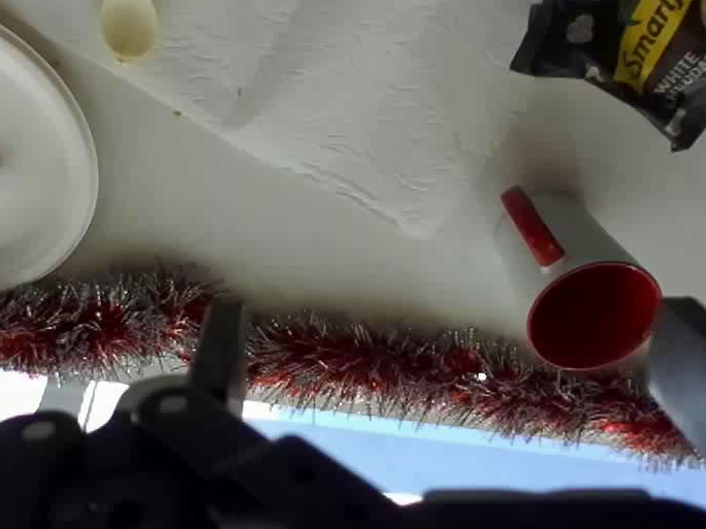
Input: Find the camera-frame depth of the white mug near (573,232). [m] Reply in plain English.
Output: I'd say 0.517 m.
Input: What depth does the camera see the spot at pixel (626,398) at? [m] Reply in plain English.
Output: The depth is 0.679 m.
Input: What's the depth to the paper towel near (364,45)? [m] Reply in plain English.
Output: Estimated at 0.497 m.
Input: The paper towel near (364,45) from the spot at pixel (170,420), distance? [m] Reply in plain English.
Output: They're about 0.422 m apart.
